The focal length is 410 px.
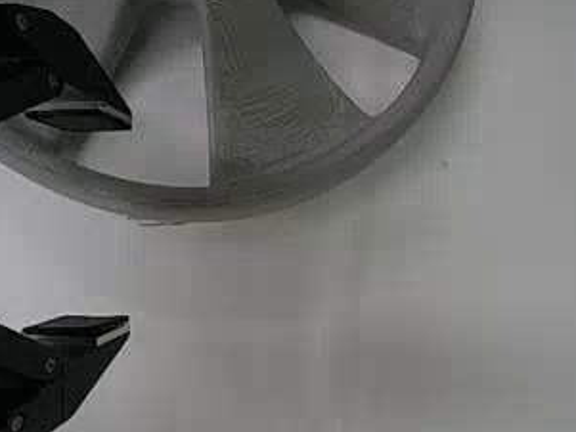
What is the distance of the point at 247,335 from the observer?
0.758ft

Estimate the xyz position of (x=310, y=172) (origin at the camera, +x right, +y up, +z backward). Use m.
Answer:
(0.011, 0.020, -0.196)

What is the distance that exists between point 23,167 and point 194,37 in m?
0.114

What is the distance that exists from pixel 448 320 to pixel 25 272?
0.784 ft

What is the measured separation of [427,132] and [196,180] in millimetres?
140

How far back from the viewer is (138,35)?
236 mm

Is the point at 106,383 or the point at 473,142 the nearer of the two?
the point at 106,383

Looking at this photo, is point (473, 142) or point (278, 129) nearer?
point (278, 129)

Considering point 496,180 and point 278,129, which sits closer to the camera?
point 278,129

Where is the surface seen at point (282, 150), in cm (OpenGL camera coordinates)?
(-0.3, 3.5, -21.9)

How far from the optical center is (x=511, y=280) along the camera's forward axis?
243 millimetres

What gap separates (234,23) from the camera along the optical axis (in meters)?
0.206

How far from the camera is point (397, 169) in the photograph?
24.4cm

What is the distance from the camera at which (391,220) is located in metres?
0.241

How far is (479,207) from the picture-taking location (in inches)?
9.66

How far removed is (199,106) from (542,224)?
0.714 ft

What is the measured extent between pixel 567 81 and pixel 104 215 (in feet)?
0.968

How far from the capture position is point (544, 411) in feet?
0.785

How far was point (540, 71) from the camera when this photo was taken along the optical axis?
0.256 meters

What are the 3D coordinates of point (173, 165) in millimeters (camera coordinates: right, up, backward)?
(-63, 28, -231)

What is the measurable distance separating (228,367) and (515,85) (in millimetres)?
245
